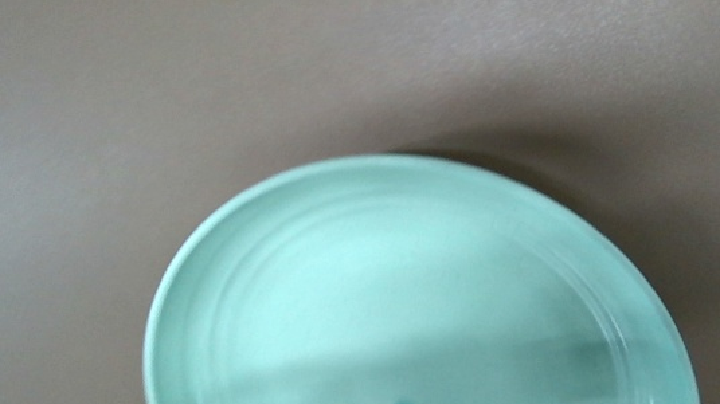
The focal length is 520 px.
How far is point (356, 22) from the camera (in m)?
0.160
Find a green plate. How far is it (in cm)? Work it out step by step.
Location: (359, 286)
Endpoints: (147, 331), (689, 367)
Size in pixels = √((689 − 147)² + (367 − 331)²) = 543 px
Actual size ≈ 18.1 cm
Depth = focal length × actual size ÷ size in pixels = 520 × 18.1 ÷ 543 = 17.3 cm
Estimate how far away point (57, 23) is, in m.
0.175
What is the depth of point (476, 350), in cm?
18.2
